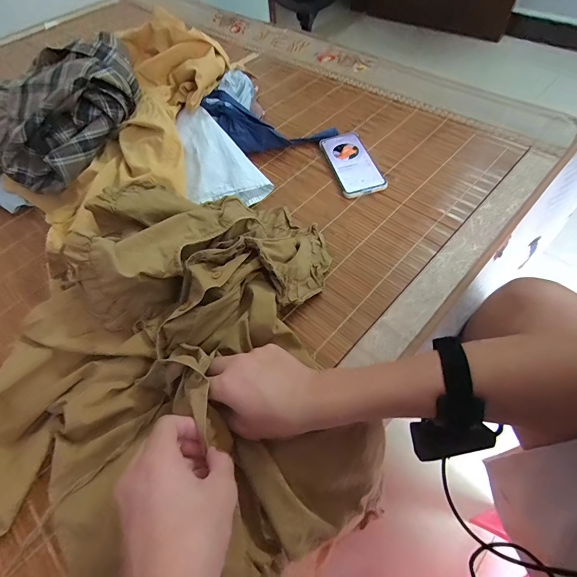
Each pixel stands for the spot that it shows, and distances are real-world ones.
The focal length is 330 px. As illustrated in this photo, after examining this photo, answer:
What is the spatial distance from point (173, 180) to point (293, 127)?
11.51 inches

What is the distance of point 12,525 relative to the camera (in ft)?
1.102

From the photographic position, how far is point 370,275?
0.467 metres

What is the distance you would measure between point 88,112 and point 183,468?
22.64 inches

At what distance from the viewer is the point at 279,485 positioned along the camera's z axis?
12.28 inches

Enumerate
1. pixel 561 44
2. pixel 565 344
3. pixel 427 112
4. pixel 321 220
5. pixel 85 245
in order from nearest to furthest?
pixel 565 344 < pixel 85 245 < pixel 321 220 < pixel 427 112 < pixel 561 44

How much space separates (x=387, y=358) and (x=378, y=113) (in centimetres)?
51.9

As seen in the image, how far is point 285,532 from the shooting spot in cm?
29.7

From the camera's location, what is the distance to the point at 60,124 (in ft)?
1.738

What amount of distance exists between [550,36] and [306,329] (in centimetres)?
219.3

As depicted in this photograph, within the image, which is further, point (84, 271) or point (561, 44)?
point (561, 44)

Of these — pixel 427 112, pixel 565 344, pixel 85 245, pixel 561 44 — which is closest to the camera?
pixel 565 344

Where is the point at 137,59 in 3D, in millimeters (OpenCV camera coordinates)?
(-289, -437, 634)

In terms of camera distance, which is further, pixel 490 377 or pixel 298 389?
pixel 298 389

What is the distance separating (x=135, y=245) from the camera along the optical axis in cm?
39.0

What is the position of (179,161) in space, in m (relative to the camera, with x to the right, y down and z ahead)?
(-0.174, -0.203, 0.530)

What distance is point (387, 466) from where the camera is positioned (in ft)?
2.431

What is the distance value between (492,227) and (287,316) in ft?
1.080

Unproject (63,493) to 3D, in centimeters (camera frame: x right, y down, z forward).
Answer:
(-22.1, 20.1, 32.5)

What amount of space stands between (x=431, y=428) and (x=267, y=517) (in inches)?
6.88

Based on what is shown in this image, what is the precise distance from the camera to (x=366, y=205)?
1.775 ft

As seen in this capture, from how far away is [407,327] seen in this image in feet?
1.364
